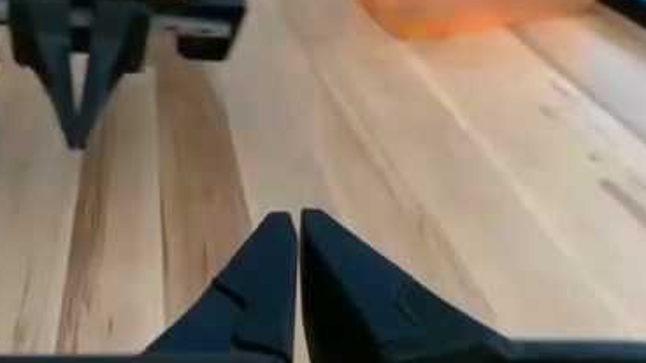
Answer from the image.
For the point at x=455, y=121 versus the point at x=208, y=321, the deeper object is the point at x=455, y=121.
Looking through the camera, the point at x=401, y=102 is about 0.370m away.
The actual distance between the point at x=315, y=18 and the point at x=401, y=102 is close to 0.141m.
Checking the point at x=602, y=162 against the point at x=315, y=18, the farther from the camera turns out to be the point at x=315, y=18.
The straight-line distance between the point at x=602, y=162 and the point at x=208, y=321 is 0.312m.
